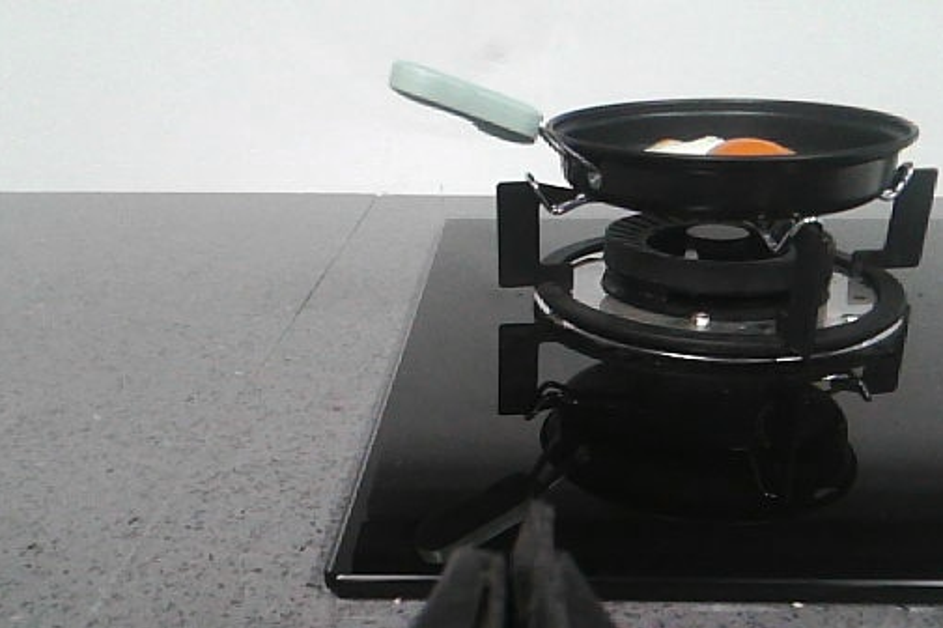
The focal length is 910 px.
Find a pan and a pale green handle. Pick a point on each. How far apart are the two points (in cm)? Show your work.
Pan: at (841, 167), depth ≈ 35.9 cm
Pale green handle: at (495, 113), depth ≈ 35.2 cm
Gap in the image plane ≈ 13.6 cm
Depth gap = 35.9 - 35.2 = 0.7 cm
Distance = √(gap in the image plane² + depth gap²) = √(13.6² + 0.7²) = 13.6 cm
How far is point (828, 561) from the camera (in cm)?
26.0
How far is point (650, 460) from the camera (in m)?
0.313
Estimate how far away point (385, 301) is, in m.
0.481
